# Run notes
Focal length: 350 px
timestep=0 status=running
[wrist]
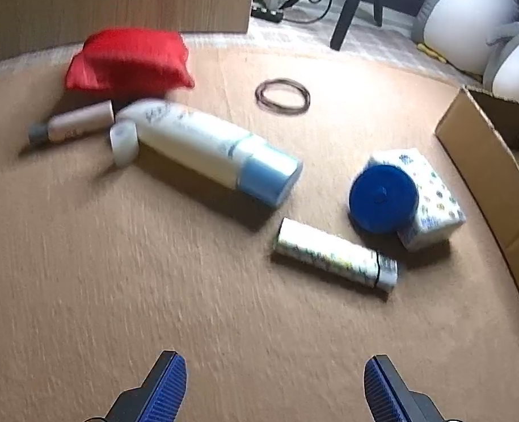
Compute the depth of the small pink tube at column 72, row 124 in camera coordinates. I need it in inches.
9.4 inches.
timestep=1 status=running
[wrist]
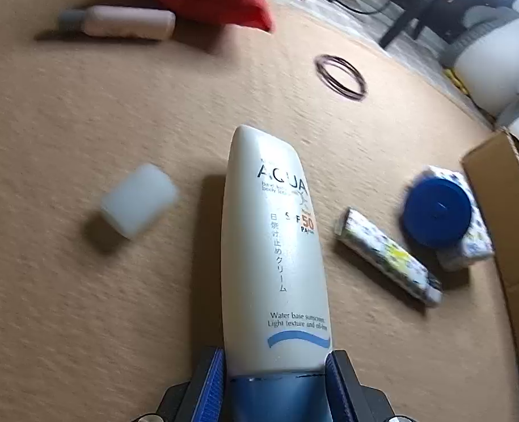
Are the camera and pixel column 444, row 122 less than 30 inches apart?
Yep.
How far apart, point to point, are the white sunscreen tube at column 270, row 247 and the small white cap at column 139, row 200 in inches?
2.2 inches.
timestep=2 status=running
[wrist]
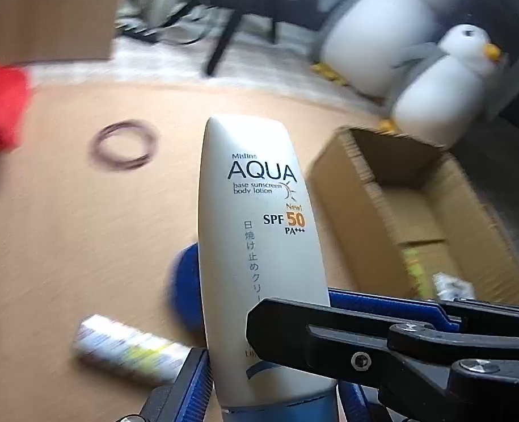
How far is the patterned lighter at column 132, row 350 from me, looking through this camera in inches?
6.7 inches.
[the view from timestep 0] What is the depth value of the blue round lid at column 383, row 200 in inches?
8.9 inches.
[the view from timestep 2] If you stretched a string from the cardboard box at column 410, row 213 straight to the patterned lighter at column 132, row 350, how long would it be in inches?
12.0 inches.
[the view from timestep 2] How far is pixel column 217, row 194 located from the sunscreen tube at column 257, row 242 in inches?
0.9 inches.
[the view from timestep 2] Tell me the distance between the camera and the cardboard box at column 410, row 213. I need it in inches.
13.9 inches.
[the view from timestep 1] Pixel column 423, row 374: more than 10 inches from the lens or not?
Nope.
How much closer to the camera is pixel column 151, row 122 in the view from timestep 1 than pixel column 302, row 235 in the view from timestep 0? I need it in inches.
1.8 inches.
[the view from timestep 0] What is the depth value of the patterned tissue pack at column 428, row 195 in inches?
9.2 inches.
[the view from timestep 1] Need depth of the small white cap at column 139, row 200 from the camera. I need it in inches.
5.3 inches.
